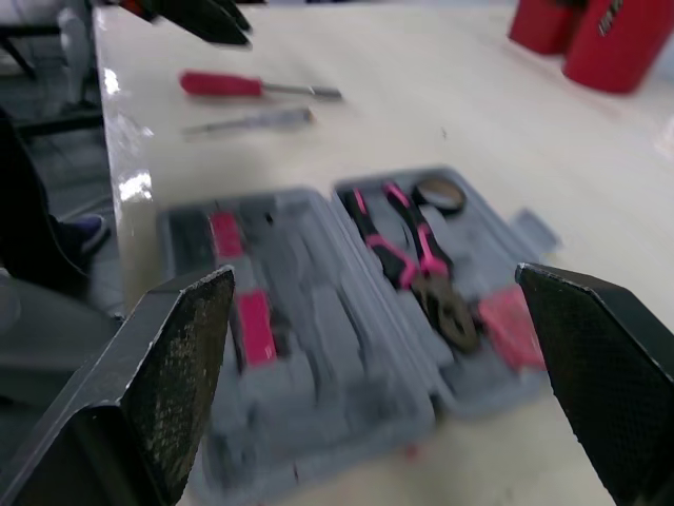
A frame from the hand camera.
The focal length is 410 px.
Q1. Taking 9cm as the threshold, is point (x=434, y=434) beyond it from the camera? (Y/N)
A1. Y.

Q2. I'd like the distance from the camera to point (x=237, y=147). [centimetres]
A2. 38.1cm from the camera.

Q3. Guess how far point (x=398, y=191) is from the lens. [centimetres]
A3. About 32.6cm from the camera.

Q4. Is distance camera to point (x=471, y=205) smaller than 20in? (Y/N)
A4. Y.

